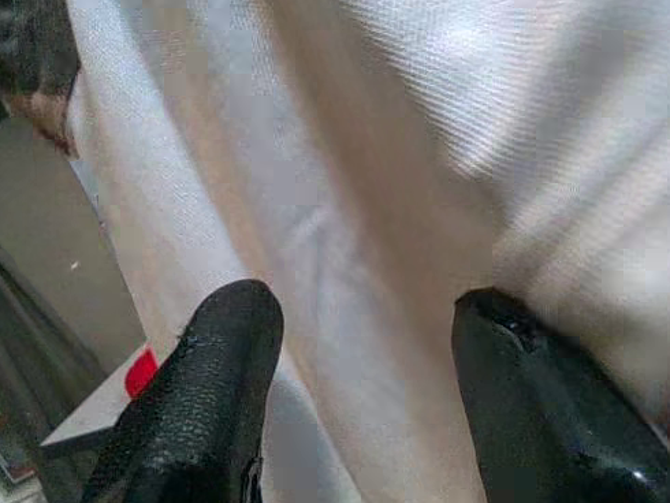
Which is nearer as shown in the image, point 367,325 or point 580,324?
point 580,324

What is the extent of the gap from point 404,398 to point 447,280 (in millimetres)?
36

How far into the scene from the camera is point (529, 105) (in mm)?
70

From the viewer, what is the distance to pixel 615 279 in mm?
66

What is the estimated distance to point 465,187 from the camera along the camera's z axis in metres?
0.079

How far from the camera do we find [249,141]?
12.3 centimetres

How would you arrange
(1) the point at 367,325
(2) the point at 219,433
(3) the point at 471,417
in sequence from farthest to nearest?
(1) the point at 367,325, (3) the point at 471,417, (2) the point at 219,433

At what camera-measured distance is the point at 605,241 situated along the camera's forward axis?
67 millimetres

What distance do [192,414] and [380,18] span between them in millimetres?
57

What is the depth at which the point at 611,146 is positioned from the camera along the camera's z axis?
0.068 m

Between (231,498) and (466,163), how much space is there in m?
0.051

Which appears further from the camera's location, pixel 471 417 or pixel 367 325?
pixel 367 325

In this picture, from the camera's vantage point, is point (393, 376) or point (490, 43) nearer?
point (490, 43)

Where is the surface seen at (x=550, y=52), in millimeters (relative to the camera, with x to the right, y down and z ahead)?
(27, -25, 69)

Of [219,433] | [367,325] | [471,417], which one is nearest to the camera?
[219,433]

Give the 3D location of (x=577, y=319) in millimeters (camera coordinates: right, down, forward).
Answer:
(32, 9, 74)

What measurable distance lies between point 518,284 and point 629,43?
0.035 m

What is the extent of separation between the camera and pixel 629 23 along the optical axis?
0.223 feet

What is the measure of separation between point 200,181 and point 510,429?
90 millimetres

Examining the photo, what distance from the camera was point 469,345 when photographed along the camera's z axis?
0.288 ft

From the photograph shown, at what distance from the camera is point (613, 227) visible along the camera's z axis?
0.220 feet

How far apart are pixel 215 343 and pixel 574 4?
6.3 cm

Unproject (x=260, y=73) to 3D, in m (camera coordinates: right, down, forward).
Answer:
(-0.016, -0.038, 0.117)
